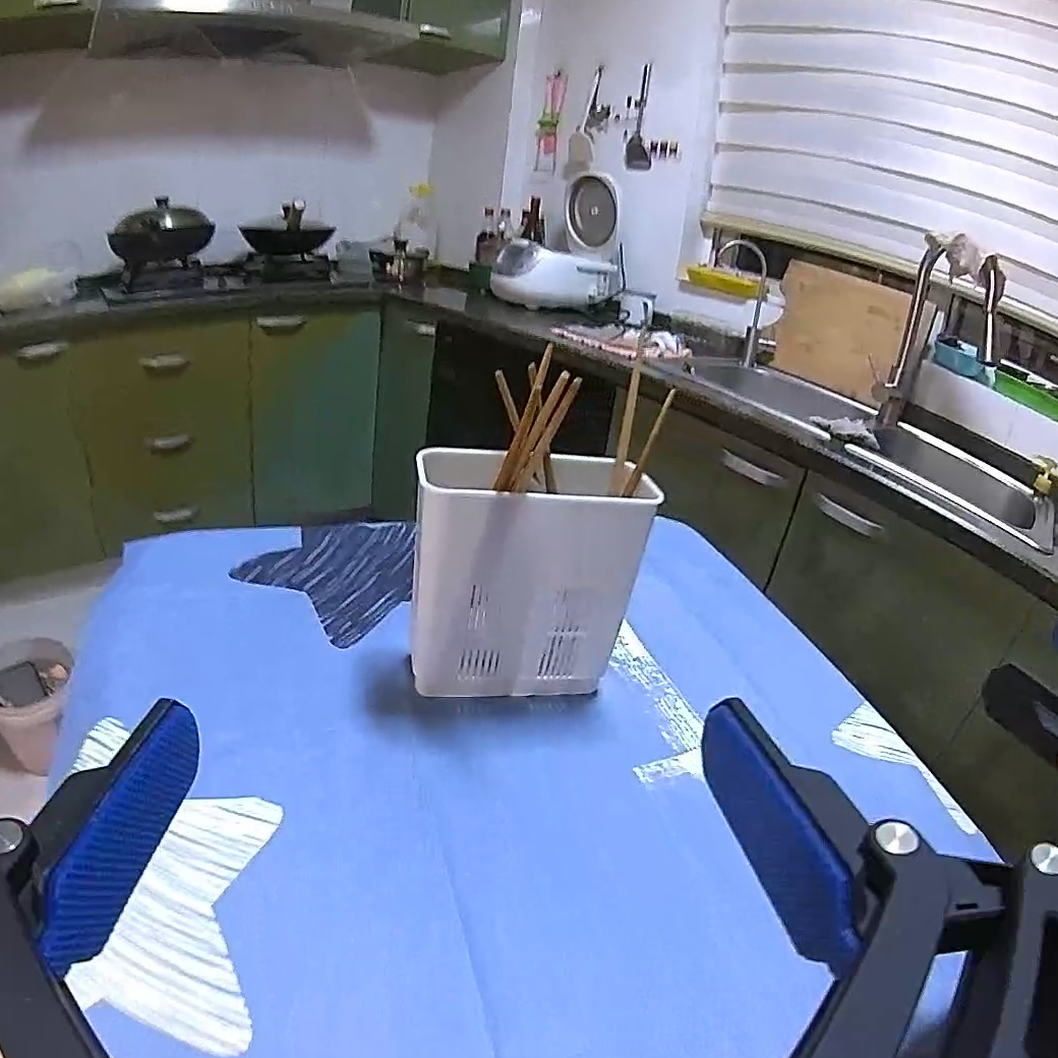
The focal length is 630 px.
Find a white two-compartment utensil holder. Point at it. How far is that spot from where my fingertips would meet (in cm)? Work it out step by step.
Where the fingertips would meet: at (446, 698), depth ≈ 13.1 cm
White two-compartment utensil holder: at (524, 582), depth ≈ 37.1 cm
Ahead = object depth - fingertip depth = 37.1 - 13.1 = 24.0 cm
Right of the fingertips ≈ 4.6 cm
Down from the fingertips ≈ -0.7 cm
Distance = √(ahead² + right² + down²) = √(24.0² + 4.6² + (-0.7)²) = 24.4 cm
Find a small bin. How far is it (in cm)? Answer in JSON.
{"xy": [26, 729], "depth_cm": 97.6}
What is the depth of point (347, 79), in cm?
178.8
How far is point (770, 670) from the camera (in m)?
0.466
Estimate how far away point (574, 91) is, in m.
1.597
